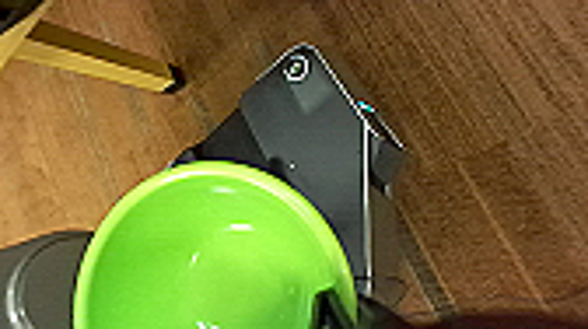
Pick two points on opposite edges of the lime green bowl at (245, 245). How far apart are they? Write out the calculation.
True size ≈ 12.4 cm
Edges: (89, 245), (337, 245)
Size in pixels = 337 - 89 = 248 px
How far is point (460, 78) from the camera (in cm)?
78.6
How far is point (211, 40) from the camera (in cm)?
111.4
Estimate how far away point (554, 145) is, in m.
0.71
